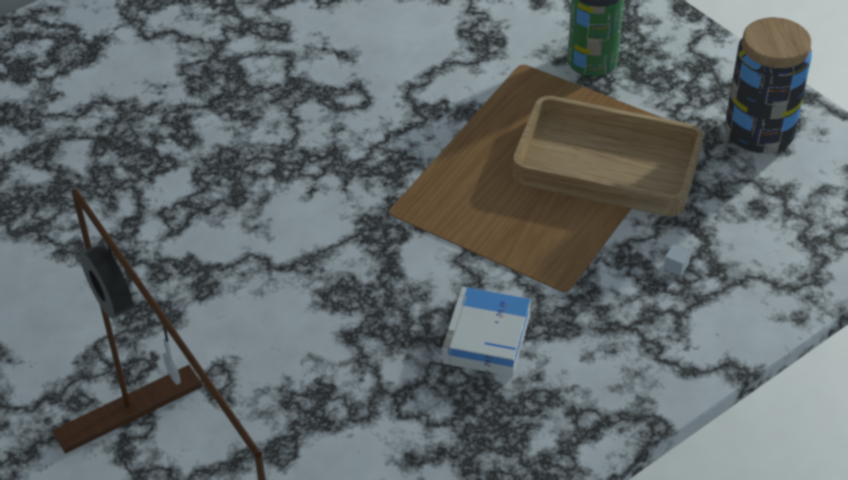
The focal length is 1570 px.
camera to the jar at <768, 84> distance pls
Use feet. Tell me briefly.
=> 6.0 ft or so.
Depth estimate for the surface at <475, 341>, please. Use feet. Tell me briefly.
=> Somewhere near 5.5 ft.
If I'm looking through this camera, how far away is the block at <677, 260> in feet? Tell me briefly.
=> About 5.8 ft from the camera.
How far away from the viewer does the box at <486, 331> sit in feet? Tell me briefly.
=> I'd say 5.6 ft.
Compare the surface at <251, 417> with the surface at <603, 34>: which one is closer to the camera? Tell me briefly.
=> The surface at <251, 417>.
